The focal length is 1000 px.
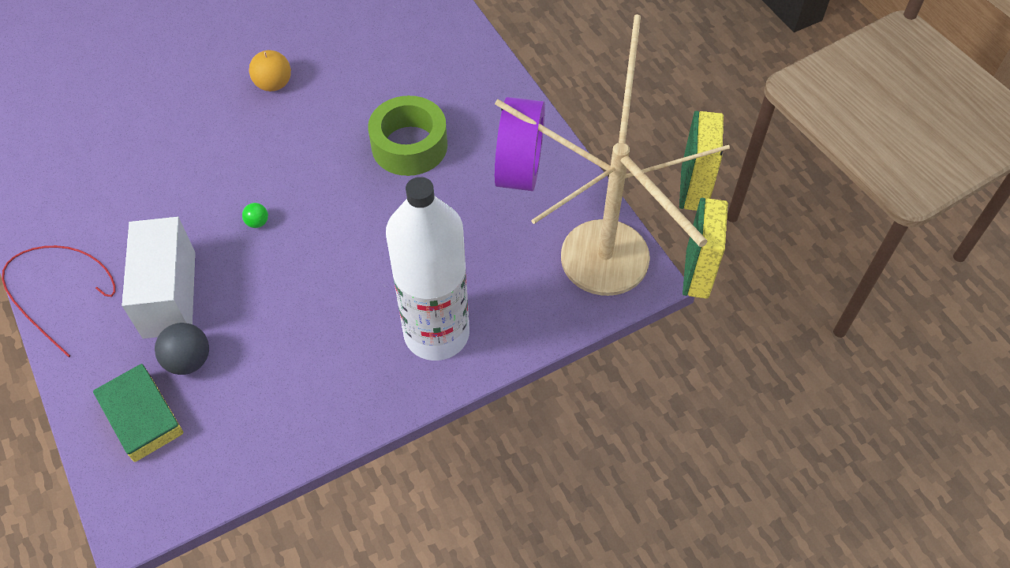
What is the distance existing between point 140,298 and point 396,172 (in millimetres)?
409

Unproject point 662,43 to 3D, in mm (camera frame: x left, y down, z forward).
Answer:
(-433, -661, 2753)

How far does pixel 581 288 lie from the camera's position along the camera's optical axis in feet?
4.477

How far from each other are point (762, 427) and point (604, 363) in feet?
1.199

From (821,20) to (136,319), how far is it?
7.128 ft

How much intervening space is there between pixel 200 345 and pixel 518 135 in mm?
481

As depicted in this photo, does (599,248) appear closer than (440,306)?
No

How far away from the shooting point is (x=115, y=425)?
122.8cm

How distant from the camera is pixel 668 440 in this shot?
2.125 meters

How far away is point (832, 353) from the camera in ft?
7.335

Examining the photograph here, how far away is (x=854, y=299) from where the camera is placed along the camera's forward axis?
2.134 m

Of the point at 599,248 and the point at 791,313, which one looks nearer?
the point at 599,248

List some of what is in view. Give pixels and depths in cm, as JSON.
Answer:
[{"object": "ball", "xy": [181, 349], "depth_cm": 125.0}, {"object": "bottle", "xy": [429, 272], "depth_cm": 113.2}]

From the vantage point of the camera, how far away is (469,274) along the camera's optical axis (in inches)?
54.44

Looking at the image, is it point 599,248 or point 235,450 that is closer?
point 235,450

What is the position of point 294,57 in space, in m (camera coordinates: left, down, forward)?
(0.337, -0.362, 1.603)

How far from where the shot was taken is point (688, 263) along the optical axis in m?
1.177

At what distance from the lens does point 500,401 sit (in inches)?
85.55
